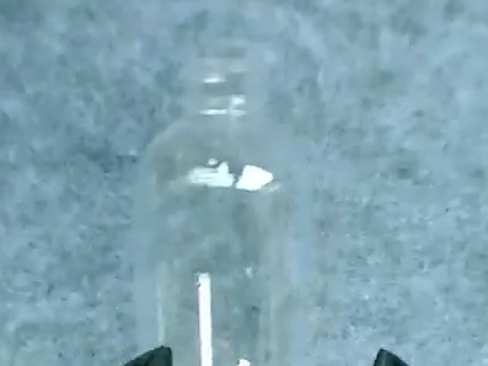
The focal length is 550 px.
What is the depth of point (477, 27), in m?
0.140
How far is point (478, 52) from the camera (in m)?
0.141
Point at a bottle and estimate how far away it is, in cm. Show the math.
Pixel: (216, 211)
Edges: (136, 289), (297, 287)
Apparent span = sqrt((297 - 136)**2 + (289 - 287)**2) = 161 px
Physical span ~ 4.5 cm
Depth = focal length * physical span / apparent span = 550 * 4.5 / 161 = 15.4 cm
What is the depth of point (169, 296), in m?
0.153
